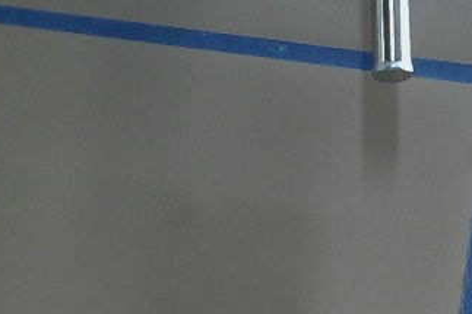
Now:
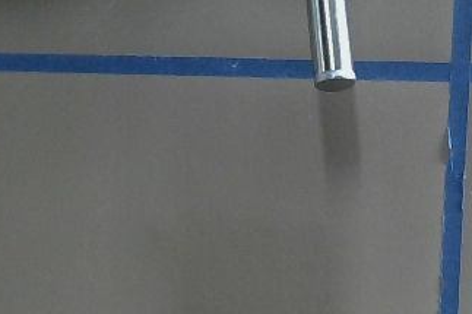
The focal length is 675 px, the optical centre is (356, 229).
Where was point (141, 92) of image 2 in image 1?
[185, 65]
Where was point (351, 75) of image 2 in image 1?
[409, 67]
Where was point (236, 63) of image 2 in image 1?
[284, 46]
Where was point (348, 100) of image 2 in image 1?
[392, 94]
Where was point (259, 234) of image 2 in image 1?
[291, 216]
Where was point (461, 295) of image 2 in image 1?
out of view
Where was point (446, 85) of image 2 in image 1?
out of view
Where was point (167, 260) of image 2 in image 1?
[196, 234]
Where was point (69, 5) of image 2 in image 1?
out of view
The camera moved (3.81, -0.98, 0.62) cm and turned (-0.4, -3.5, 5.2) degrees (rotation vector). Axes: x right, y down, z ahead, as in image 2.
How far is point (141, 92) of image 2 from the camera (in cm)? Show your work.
Match in image 1: (185, 65)
Lens distortion: small
Without the rotation = (185, 65) rotated by (0.4, 3.5, -5.2) degrees = (214, 76)
Shift in x = 214 − 141 = 73 px
Pixels from centre = 214 − 356 = -142 px
Depth = (focal length × move right − pixels from centre × move ahead) / shift = (675 × 3.81 − (-142) × 0.62) / 73 = (2571.75 − (-88.04)) / 73 = 2659.79 / 73 = 36.4 cm
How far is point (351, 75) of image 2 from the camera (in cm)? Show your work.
Match in image 1: (409, 67)
Lens distortion: small
Without the rotation = (409, 67) rotated by (0.4, 3.5, -5.2) degrees = (436, 55)
Shift in x = 436 − 351 = 85 px
Pixels from centre = 436 − 356 = 80 px
Depth = (focal length × move right − pixels from centre × move ahead) / shift = (675 × 3.81 − 80 × 0.62) / 85 = (2571.75 − 49.6) / 85 = 2522.15 / 85 = 29.7 cm
